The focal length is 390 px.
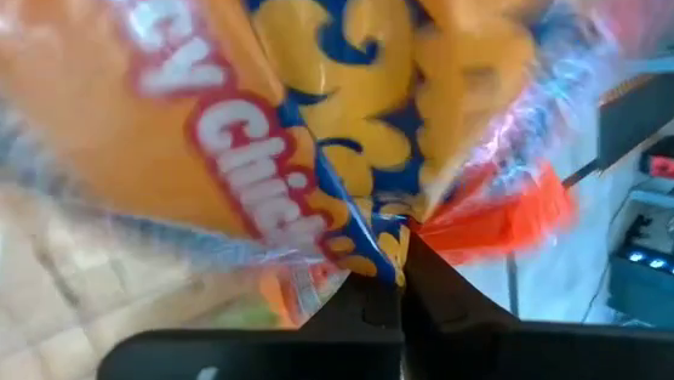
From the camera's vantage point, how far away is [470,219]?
0.12 meters

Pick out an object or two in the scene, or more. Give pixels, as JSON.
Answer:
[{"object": "orange packet", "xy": [324, 97]}]

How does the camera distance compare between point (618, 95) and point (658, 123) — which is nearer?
point (618, 95)

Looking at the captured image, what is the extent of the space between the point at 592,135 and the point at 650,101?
2.386 feet

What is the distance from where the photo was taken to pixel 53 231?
16.2 cm

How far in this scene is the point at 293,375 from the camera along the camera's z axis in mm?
36

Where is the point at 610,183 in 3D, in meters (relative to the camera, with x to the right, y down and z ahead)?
(1.668, -0.036, 2.297)

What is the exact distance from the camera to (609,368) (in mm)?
34

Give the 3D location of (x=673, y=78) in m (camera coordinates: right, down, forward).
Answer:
(2.254, -0.747, 2.484)

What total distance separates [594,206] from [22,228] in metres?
2.65

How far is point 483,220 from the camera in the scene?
11.6cm

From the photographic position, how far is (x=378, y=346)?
0.04 metres

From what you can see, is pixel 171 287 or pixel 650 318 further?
pixel 650 318

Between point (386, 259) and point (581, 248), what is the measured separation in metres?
2.61

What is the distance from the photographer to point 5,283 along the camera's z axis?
0.517 feet

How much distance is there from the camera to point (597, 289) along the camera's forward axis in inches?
98.24
